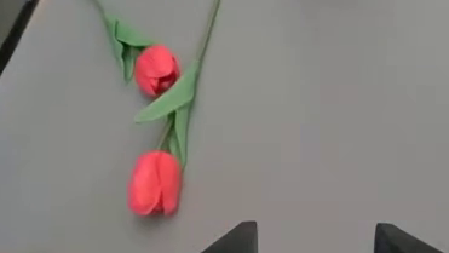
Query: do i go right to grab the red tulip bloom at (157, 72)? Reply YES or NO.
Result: NO
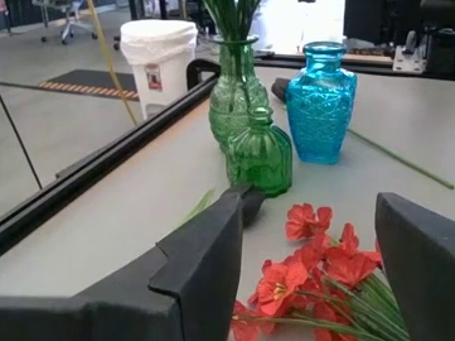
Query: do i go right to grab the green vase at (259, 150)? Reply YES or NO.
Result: NO
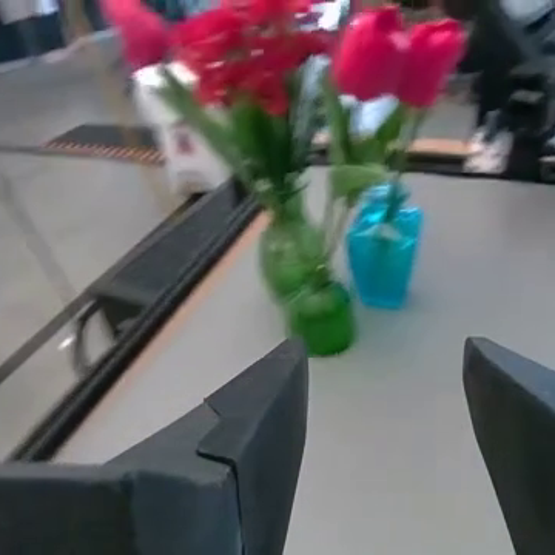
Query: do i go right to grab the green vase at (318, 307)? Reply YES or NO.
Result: NO
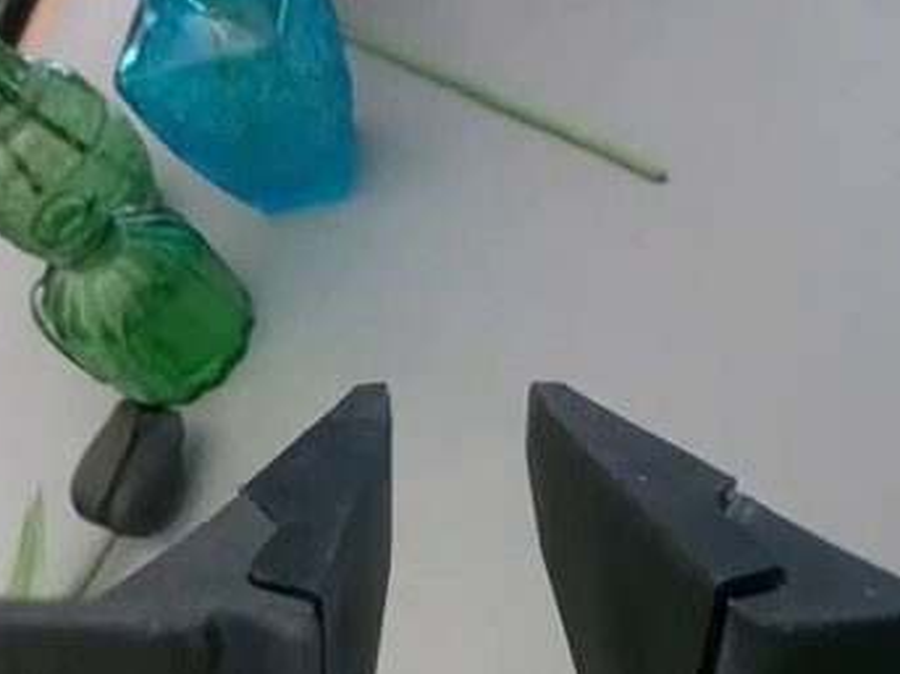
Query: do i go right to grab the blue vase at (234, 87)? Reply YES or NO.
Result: NO
